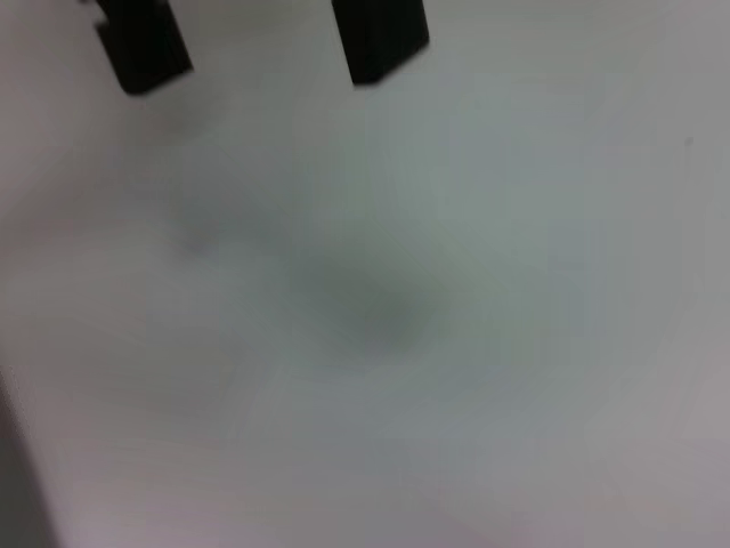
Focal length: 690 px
Q: What's the camera depth reading for the spot at (41, 436) (millimetres)?
A: Around 224 millimeters.
Q: What's the camera depth reading for the spot at (256, 162) (millimetres)?
A: Around 225 millimeters.
Q: What's the camera depth reading for the spot at (66, 285) (millimetres)?
A: Around 230 millimeters.
